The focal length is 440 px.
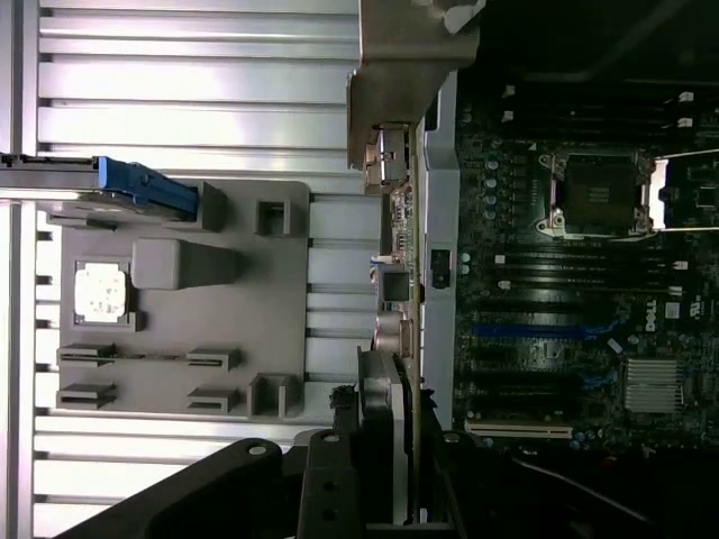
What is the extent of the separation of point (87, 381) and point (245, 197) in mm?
217

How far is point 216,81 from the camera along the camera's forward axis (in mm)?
392

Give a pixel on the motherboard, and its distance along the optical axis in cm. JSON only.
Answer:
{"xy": [562, 282], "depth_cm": 37.0}

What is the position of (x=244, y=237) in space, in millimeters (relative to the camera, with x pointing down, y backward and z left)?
(-33, -389, 100)

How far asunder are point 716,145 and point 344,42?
1.077 ft

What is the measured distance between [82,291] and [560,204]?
0.411m

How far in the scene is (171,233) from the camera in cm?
38.9

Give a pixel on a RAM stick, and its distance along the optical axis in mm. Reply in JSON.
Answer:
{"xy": [140, 357], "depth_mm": 380}

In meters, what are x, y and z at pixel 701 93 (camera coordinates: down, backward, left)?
(-0.149, -0.359, -0.282)

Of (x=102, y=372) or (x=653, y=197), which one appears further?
(x=102, y=372)

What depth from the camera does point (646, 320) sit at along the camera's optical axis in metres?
0.372

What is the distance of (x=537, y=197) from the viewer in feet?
1.211

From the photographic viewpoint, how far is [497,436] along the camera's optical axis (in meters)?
0.366

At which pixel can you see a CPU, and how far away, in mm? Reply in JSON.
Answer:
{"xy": [102, 292], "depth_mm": 375}

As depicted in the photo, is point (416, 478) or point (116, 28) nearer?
point (416, 478)

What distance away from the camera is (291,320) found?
390 mm

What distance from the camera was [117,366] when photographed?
0.389 meters

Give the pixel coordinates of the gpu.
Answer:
[393,282]

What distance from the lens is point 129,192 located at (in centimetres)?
24.9

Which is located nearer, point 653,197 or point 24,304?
point 653,197

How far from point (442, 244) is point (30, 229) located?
38.3 cm
